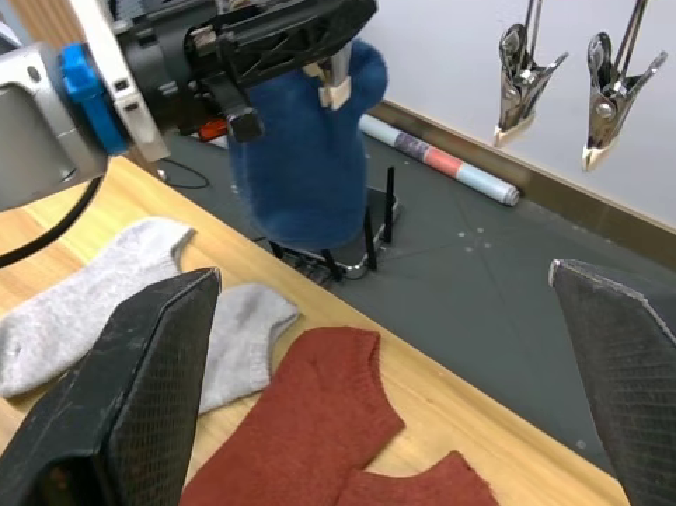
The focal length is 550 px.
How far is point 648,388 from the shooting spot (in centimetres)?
7.3

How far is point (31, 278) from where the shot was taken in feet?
1.528

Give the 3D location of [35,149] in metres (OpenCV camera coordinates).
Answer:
(-0.125, -0.043, 0.224)

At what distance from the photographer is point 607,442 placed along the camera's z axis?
0.284 feet

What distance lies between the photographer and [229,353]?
1.287 feet

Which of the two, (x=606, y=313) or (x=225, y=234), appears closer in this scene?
(x=606, y=313)

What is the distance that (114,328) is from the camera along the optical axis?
7.6 centimetres

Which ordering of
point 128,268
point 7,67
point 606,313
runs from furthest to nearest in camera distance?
point 128,268 > point 7,67 > point 606,313

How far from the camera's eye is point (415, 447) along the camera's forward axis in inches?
13.55

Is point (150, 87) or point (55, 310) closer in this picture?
point (150, 87)

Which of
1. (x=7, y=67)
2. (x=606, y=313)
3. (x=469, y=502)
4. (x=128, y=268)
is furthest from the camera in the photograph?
(x=128, y=268)

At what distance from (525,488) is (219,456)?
0.185 m

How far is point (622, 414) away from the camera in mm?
81

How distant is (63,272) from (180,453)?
438mm

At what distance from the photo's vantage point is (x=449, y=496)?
32.1 cm

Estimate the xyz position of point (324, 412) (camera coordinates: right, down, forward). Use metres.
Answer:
(-0.008, 0.103, 0.359)

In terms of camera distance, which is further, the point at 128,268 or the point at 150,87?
the point at 128,268

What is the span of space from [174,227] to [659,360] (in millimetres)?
437

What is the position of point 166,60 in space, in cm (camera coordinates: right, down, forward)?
(-7.2, -8.1, 22.6)

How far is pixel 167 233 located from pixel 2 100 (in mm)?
261

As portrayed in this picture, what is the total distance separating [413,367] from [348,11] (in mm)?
234

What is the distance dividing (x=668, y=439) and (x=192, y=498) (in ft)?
1.049

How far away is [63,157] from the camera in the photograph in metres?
0.235
